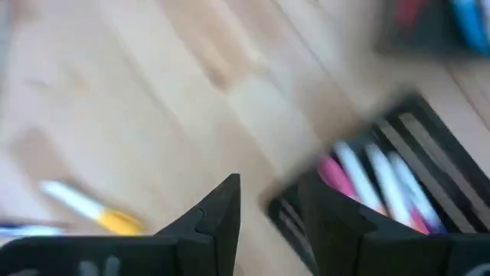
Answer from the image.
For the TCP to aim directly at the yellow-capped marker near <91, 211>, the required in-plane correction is 13 centimeters left and 7 centimeters down.
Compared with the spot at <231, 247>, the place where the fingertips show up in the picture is higher.
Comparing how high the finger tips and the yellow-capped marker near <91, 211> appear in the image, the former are higher.
